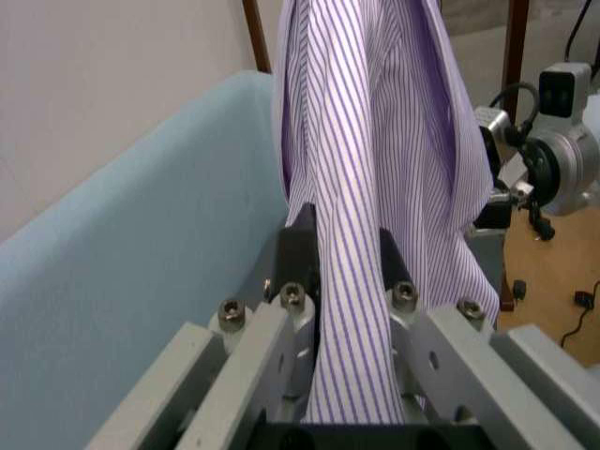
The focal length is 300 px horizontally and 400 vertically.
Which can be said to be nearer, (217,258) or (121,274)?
(121,274)

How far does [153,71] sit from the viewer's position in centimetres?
71.4

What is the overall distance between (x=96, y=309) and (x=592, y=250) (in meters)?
1.575

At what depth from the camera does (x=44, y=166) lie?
0.528 metres

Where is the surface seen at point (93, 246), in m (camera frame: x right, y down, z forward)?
(-0.371, 0.026, 0.544)

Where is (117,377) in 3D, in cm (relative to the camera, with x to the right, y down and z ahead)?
(-34.7, 21.7, 57.7)

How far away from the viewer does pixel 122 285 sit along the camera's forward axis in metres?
0.586

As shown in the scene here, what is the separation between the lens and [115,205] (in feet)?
1.924

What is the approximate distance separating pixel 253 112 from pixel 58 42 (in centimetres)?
48.0

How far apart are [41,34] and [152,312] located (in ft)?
1.412

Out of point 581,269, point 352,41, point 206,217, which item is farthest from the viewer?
point 581,269

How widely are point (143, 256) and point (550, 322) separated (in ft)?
4.067

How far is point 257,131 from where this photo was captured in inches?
36.92

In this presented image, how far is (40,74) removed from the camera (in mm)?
527

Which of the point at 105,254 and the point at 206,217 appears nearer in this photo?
the point at 105,254

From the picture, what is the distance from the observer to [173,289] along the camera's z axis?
0.687 metres

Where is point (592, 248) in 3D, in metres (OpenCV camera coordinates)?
(1.103, 0.062, 1.126)

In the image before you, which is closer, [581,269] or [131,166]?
[131,166]

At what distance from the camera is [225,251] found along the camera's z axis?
2.704 feet

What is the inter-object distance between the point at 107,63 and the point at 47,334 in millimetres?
410

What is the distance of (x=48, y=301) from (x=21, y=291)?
36mm

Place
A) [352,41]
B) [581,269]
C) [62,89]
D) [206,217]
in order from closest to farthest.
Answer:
[352,41] < [62,89] < [206,217] < [581,269]

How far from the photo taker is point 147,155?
2.186 ft
